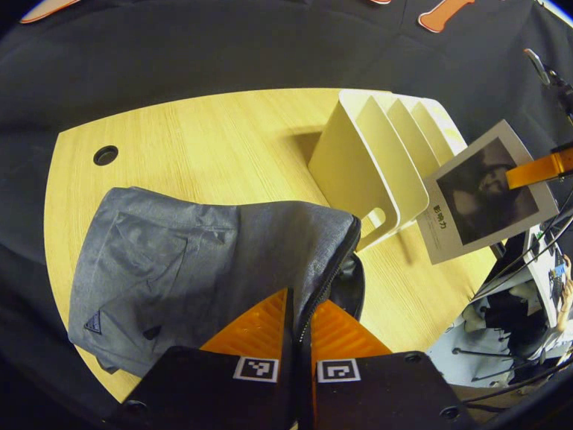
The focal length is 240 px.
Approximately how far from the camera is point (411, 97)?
1.389 feet

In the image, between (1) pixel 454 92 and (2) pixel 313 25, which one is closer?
(2) pixel 313 25

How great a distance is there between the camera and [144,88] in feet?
1.313

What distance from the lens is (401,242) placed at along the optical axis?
1.476ft

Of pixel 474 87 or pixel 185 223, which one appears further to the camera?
pixel 474 87

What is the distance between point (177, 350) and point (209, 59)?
0.567 meters

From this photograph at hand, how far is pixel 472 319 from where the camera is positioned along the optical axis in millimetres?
1093

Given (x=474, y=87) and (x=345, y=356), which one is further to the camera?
(x=474, y=87)

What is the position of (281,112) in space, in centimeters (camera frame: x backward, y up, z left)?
(-56.0, 29.6, 1.5)

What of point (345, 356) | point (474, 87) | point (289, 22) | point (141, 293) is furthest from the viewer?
point (474, 87)

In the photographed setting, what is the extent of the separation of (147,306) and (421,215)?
0.454 metres

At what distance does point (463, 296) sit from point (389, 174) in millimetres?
384

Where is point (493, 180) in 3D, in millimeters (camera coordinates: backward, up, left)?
(-230, 48, -281)

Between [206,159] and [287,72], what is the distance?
1.184 ft

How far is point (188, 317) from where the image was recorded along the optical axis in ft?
0.932

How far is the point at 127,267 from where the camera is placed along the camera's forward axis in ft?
0.909

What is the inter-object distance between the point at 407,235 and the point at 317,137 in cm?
33.0

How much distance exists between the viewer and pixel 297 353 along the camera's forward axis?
85 millimetres

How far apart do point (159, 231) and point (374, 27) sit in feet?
2.369

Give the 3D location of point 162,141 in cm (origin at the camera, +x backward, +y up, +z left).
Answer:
(-43.3, 17.2, 26.3)

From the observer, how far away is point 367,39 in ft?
1.488

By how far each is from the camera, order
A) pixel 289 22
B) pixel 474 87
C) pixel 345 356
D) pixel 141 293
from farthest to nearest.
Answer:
pixel 474 87, pixel 289 22, pixel 141 293, pixel 345 356

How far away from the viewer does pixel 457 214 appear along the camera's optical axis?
293 mm
